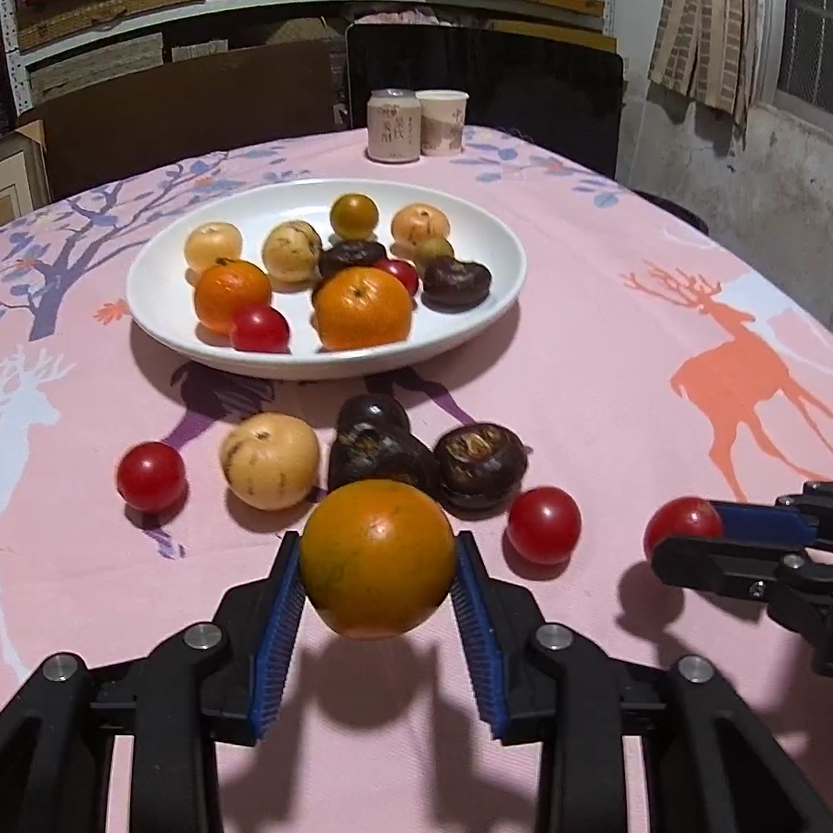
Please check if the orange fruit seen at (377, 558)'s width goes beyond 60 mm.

no

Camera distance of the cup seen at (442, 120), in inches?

20.2 in

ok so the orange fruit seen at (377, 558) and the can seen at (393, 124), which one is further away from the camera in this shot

the can

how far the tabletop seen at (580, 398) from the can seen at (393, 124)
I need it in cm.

43.3 cm

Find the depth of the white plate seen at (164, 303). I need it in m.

0.279 m

